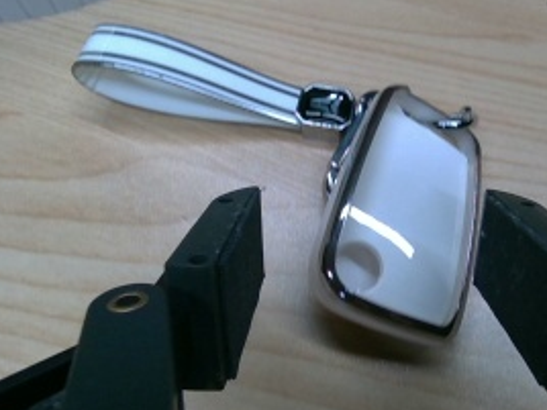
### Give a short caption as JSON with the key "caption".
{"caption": "A white key fob case with a striped strap on a wooden surface, between black gripper jaws"}

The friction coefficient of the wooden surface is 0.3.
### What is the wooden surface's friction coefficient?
0.3

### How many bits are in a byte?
Eight bits

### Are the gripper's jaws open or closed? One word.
Open

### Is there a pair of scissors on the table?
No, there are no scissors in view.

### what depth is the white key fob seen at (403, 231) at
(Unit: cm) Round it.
About 11 centimetres from the camera.

